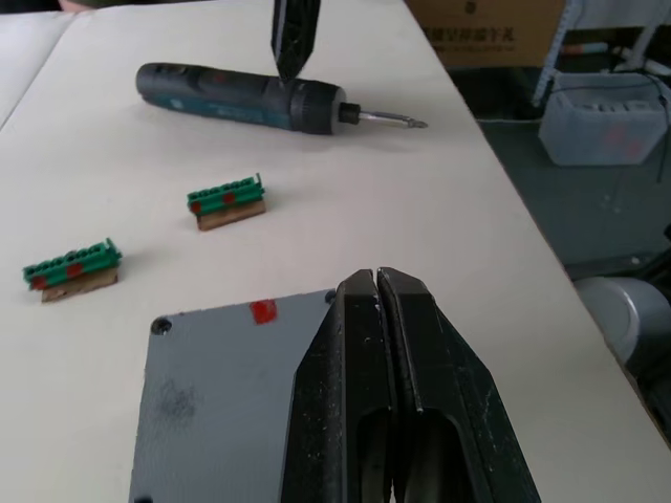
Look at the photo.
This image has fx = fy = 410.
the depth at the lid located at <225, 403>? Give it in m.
0.139 metres
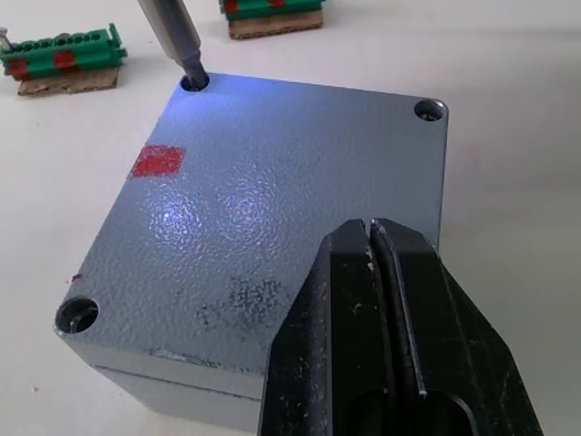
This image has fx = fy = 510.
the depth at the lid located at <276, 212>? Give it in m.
0.115 metres
